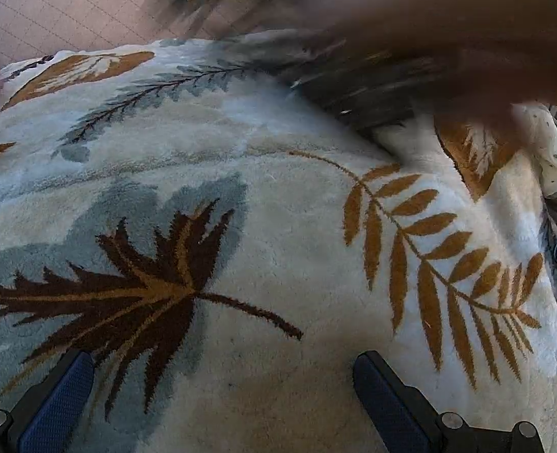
The direct distance between the surface at (137, 430) and the surface at (156, 33) works out to 47 cm.
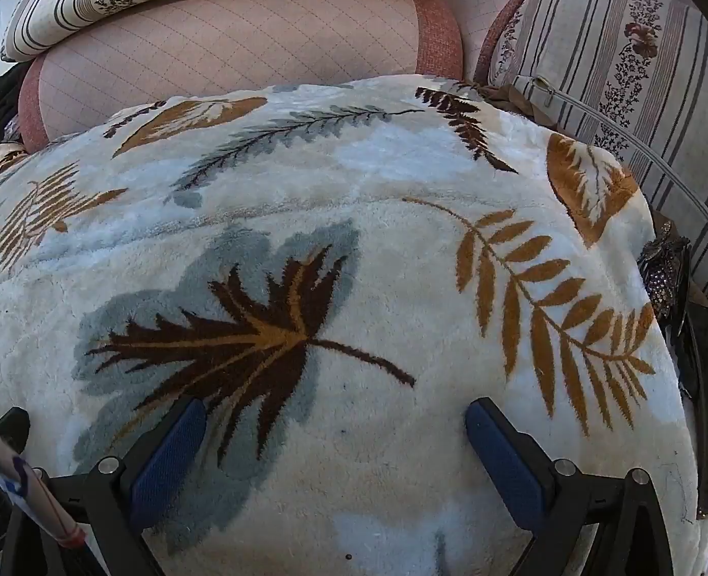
The direct distance between the surface at (454, 247) and the surface at (254, 162) works out to 14 cm.
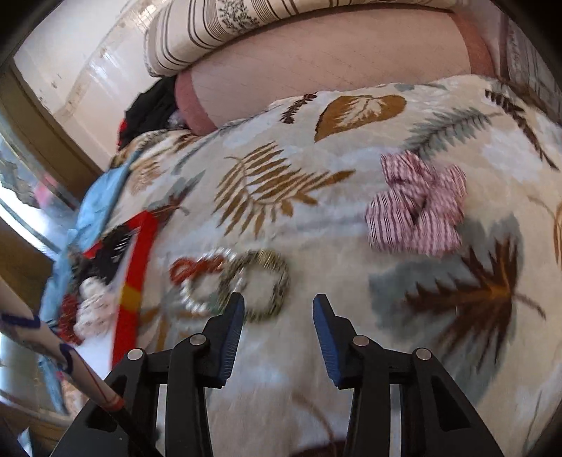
The direct distance between the surface at (379, 308) and the surface at (224, 248) works out to 15 cm.
